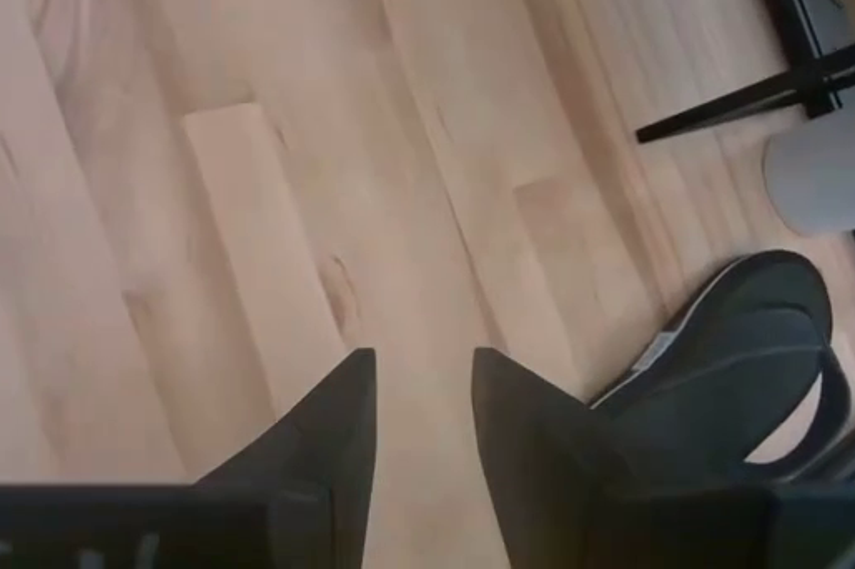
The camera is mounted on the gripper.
> what's the side-to-side gap from the fingers to the white pot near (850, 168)
Give it in centimeters. Round it.
33 cm to the right
> How far forward must the end effector still travel before its fingertips draw even with the white pot, in centimeters? Round it.
29 cm
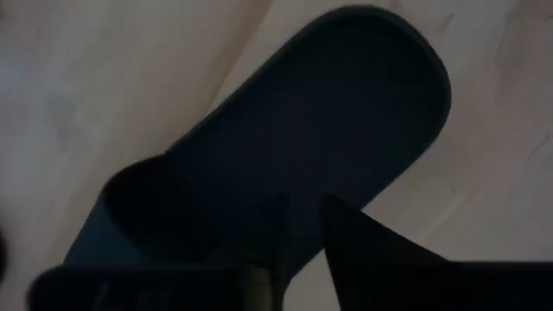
> How far forward must the end effector still travel before its fingertips draw even with the slide near (285, 164), in centimeters? Round it.
3 cm
